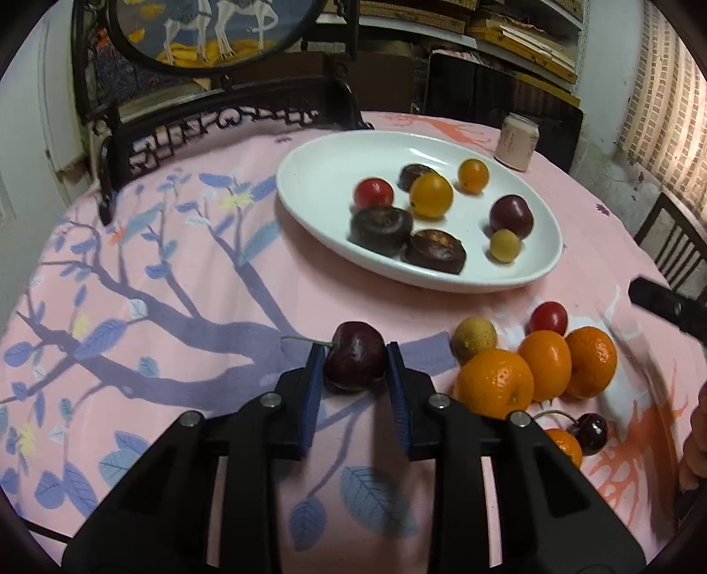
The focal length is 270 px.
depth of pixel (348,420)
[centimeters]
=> Approximately 11.6 centimeters
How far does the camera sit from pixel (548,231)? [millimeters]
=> Approximately 196 millimeters
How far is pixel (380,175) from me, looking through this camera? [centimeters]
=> Approximately 26.8 centimeters
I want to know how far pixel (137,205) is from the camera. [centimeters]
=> Approximately 22.9 centimeters
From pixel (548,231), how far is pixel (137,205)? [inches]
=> Approximately 16.7 inches
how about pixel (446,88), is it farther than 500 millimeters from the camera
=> Yes
